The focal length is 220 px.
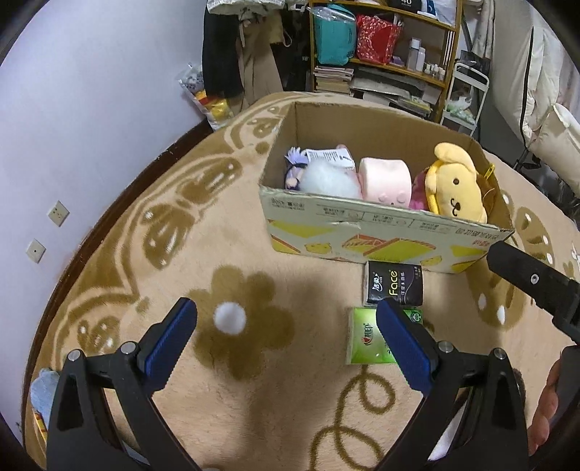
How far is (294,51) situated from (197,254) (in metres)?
1.19

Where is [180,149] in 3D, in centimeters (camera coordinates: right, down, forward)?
(-60.6, -49.8, 110.8)

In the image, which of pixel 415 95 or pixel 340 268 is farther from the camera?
pixel 415 95

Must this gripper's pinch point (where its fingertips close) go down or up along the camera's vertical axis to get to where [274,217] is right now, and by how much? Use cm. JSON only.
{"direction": "up", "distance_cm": 5.1}

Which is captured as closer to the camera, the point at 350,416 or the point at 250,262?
the point at 350,416

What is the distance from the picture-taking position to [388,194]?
0.21 metres

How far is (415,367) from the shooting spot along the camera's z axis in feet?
0.21

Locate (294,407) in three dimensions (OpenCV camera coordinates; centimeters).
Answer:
(0.7, 16.0, 16.5)

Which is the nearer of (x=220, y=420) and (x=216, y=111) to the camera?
(x=220, y=420)

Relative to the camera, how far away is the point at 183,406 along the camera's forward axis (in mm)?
160

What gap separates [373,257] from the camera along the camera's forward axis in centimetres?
22.3

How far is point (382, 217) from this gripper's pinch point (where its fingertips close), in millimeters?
91

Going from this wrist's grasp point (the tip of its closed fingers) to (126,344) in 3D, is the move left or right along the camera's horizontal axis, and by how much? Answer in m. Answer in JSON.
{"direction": "left", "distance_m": 0.062}

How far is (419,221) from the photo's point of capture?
15.0 cm

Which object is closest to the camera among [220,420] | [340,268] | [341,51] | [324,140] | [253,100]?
[220,420]

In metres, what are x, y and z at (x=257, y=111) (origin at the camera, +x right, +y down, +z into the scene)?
(-0.073, -0.310, 0.487)

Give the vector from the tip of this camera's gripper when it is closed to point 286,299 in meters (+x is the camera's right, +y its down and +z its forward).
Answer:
(0.000, 0.031, 0.096)

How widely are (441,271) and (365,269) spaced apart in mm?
105

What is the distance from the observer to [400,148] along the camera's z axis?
247mm

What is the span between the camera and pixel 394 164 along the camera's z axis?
20.7 cm

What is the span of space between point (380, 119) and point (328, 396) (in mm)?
302

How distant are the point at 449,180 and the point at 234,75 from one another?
1069mm

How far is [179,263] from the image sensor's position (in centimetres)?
25.1

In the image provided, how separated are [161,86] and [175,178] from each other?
0.88 m

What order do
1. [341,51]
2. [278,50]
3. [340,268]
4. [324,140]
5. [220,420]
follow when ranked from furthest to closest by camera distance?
[278,50], [341,51], [324,140], [340,268], [220,420]

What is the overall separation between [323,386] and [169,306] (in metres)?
0.18

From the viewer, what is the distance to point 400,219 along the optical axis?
15.4cm
